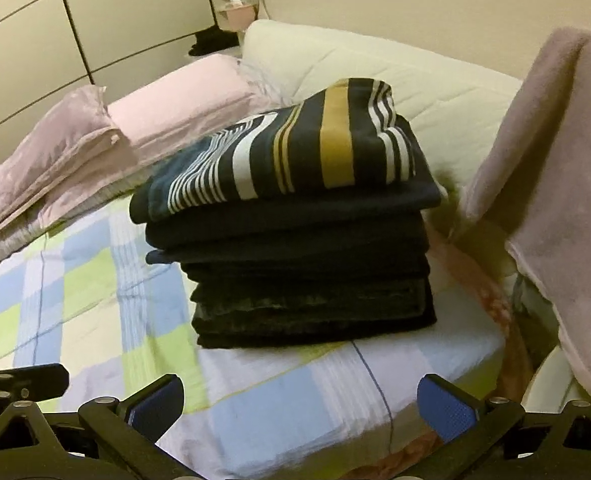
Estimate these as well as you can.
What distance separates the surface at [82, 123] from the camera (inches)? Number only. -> 35.6
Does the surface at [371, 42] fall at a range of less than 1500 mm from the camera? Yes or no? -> Yes
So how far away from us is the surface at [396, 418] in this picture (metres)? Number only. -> 0.409
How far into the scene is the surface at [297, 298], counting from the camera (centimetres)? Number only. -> 44.7
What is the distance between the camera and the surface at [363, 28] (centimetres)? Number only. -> 91.3
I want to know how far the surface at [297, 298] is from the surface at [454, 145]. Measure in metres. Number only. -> 0.349
